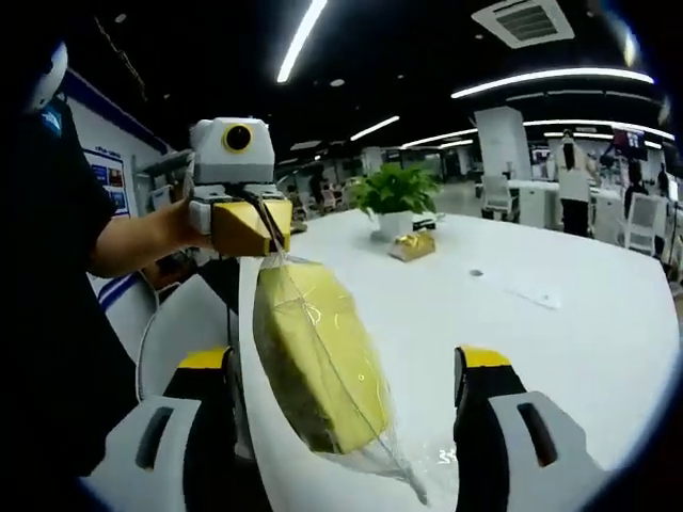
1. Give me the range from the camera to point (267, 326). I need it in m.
0.08
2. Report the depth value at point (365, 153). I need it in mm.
5139
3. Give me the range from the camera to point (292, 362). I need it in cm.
7
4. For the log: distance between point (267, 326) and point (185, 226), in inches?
8
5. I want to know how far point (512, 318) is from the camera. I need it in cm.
34
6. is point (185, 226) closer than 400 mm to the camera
yep
